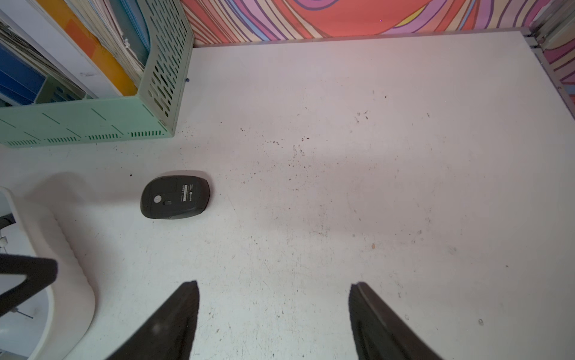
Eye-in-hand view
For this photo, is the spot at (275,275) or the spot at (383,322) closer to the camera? the spot at (383,322)
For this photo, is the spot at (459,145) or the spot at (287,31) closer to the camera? the spot at (459,145)
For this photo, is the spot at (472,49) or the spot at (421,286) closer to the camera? the spot at (421,286)
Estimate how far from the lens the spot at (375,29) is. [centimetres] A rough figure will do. 43 centimeters
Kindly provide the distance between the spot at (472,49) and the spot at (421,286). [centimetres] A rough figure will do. 42 centimeters
